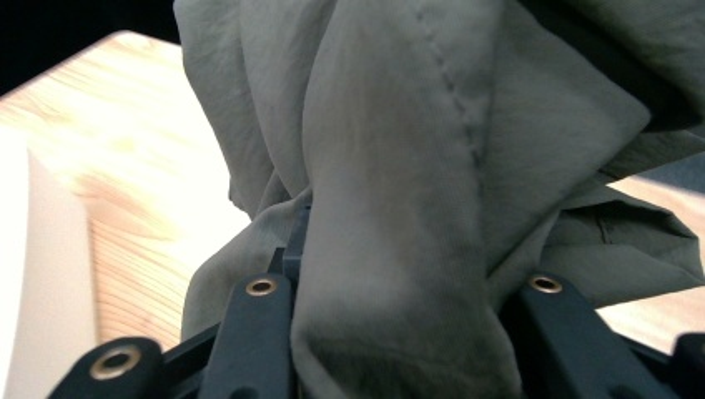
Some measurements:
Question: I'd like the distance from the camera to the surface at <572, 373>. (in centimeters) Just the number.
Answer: 5.4

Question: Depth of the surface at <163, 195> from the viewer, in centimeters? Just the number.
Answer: 34.7

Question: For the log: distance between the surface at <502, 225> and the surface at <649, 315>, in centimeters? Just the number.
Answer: 26.8

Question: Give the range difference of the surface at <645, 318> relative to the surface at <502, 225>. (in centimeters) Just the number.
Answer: 18.2

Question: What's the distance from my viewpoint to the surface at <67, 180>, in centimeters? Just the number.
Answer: 36.7

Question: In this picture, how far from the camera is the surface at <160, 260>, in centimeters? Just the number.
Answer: 30.4

